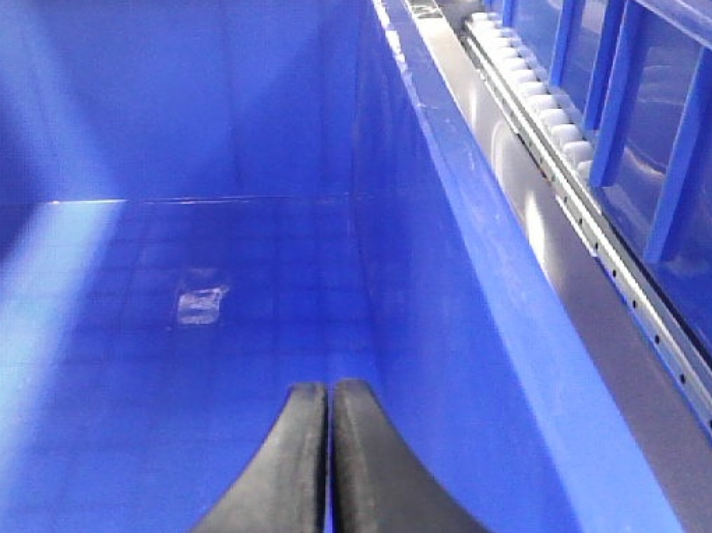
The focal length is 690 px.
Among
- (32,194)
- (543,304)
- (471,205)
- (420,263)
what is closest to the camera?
(543,304)

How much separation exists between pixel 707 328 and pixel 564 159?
0.265 m

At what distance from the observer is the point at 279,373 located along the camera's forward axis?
39.1 cm

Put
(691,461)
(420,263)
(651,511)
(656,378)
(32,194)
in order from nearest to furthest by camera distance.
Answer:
(651,511) < (420,263) < (691,461) < (656,378) < (32,194)

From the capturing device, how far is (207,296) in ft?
1.467

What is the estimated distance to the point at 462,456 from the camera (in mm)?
209

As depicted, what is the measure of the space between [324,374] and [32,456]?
0.507ft

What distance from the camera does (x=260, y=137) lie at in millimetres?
523

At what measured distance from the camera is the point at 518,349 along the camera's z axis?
0.527 ft

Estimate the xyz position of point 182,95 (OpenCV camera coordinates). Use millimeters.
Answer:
(-126, -125, 499)

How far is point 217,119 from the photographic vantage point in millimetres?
512

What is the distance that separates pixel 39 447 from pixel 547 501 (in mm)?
287

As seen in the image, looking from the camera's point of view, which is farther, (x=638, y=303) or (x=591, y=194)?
(x=591, y=194)

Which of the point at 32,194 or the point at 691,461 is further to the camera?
the point at 32,194

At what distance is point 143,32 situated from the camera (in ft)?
1.542

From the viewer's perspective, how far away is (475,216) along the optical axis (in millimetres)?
209

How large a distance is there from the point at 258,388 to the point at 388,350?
0.079 metres

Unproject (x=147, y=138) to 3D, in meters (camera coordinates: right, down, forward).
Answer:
(-0.157, -0.097, 0.516)

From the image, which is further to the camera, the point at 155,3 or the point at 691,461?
the point at 155,3

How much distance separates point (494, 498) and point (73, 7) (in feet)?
1.402

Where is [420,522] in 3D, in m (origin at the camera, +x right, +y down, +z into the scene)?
(0.007, 0.028, 0.075)

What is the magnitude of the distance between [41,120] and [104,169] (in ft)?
0.183

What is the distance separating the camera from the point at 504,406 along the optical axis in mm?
166
